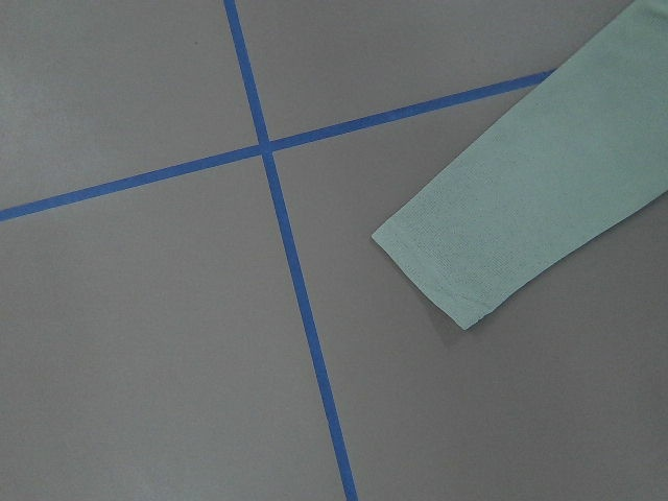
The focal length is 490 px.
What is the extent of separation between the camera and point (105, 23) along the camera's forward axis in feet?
1.486

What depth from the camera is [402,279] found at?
17.15 inches

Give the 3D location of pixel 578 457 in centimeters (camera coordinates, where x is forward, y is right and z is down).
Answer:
(42.4, 21.4, 17.9)

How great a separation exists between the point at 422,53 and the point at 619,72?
0.592 ft

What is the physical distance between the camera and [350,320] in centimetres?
43.4

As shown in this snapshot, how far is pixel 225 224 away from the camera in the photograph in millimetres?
441

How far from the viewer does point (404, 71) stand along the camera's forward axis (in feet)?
1.462

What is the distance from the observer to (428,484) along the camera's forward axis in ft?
1.396

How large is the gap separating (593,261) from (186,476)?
41.0 cm

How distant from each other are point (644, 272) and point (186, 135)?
0.431 metres

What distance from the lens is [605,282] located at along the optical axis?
432mm

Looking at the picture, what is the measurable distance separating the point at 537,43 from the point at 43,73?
0.459 meters

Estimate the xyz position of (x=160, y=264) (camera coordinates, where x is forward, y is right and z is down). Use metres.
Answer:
(0.441, -0.158, 0.010)

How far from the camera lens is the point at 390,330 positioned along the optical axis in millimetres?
433

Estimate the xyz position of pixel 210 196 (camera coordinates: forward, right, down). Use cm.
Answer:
(44.3, -11.3, -5.2)

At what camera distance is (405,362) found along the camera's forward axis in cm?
43.2

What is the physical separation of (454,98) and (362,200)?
4.96 inches

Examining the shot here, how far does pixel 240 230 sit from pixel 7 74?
10.47 inches
